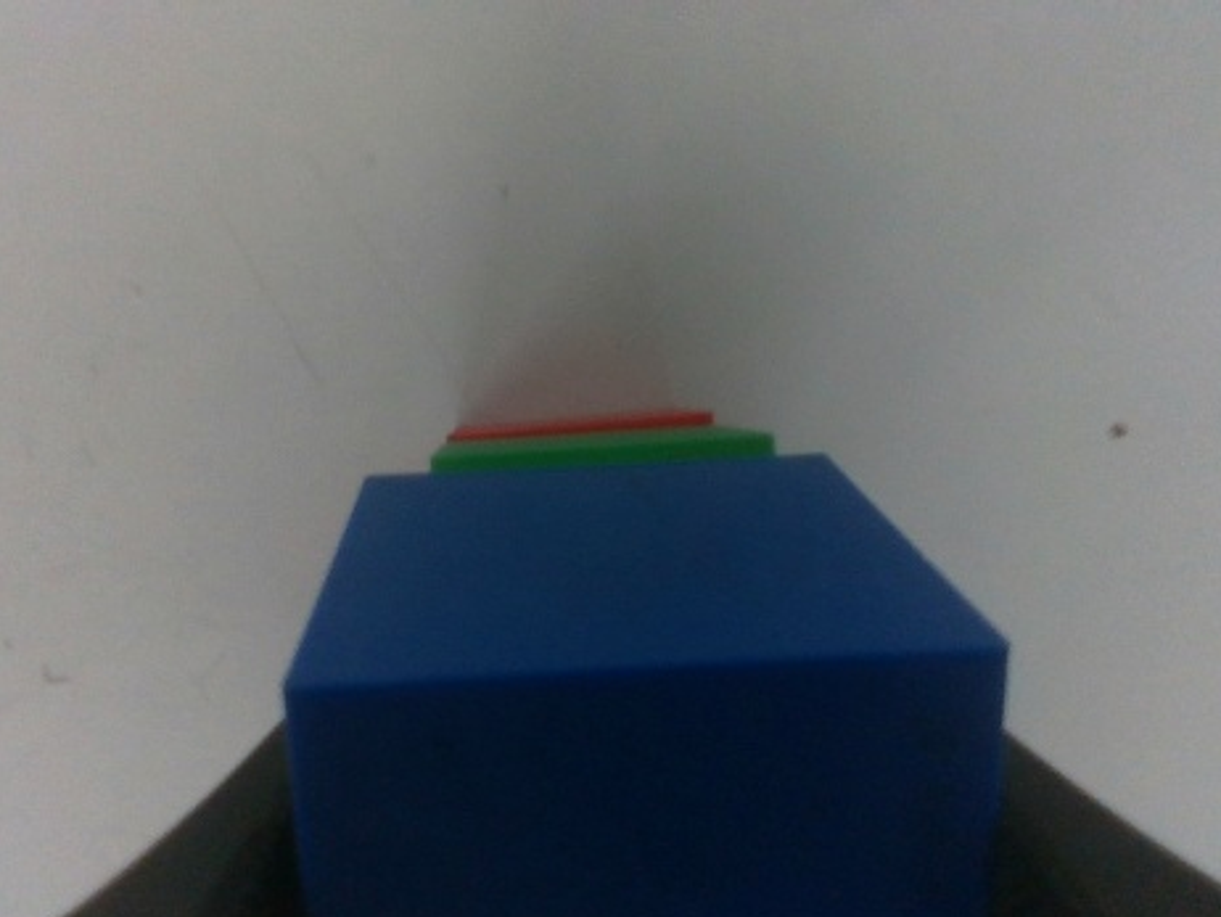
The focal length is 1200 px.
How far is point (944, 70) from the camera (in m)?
0.270
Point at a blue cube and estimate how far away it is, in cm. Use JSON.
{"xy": [646, 685], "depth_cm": 9.3}
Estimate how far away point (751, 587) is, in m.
0.114
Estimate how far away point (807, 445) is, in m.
0.273
